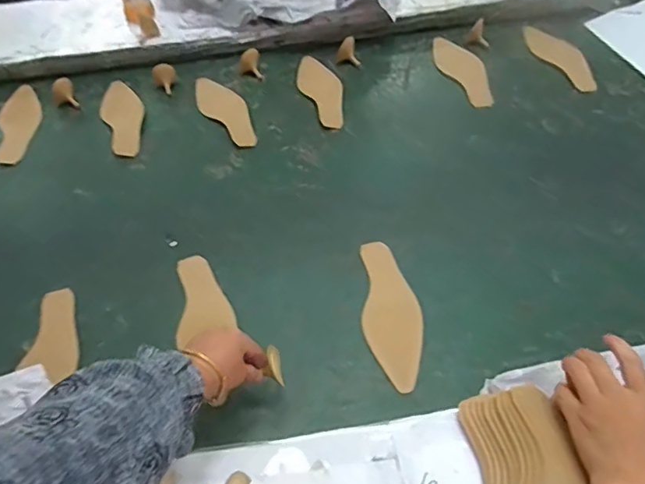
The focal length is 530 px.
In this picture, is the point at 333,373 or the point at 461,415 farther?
the point at 333,373

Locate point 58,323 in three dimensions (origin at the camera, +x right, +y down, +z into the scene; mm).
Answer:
(-373, 115, 730)

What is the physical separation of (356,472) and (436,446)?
0.092 m

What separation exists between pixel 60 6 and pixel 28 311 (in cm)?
85.8

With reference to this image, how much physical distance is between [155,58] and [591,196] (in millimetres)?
890

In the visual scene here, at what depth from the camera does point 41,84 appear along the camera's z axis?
3.600ft

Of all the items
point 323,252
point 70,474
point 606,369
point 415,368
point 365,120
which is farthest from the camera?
point 365,120

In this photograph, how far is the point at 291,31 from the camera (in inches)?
44.22

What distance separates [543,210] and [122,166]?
0.715 metres

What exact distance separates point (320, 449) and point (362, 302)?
23.1 cm

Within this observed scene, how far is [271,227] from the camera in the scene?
2.745 feet

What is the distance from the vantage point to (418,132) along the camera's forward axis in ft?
3.214

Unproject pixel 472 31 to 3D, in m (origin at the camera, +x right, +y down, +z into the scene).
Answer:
(0.314, -0.441, 1.127)

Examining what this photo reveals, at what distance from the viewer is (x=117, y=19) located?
3.930 feet

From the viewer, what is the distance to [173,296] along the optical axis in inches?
29.92

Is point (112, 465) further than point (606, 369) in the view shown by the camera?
No

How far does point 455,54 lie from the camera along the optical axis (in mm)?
1120

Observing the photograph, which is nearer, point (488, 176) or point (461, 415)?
point (461, 415)

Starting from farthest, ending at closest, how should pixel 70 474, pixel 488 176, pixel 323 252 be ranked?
pixel 488 176, pixel 323 252, pixel 70 474

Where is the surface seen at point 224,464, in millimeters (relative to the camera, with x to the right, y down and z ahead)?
(-106, 241, 560)

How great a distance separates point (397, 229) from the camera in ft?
2.740

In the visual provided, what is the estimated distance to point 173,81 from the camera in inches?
42.40

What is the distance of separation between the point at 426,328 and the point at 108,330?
0.445m
